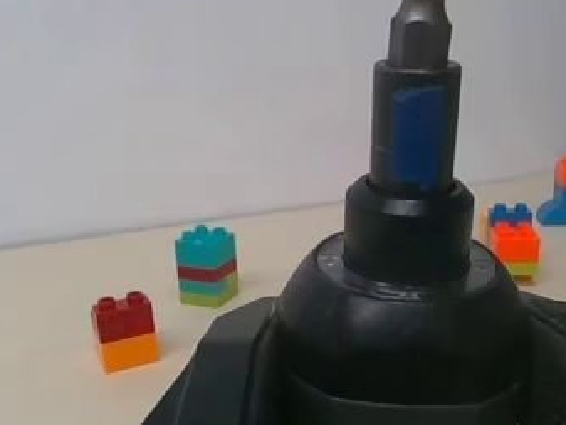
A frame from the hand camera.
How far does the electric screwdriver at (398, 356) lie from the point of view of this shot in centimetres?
7.6
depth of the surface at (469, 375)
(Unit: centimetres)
7.7
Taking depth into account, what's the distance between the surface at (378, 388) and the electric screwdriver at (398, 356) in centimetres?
0.5
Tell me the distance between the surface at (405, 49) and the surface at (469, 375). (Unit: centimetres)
3.9
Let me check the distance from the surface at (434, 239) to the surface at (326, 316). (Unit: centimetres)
1.6
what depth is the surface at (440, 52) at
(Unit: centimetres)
7.6
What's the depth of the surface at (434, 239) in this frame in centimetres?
7.9
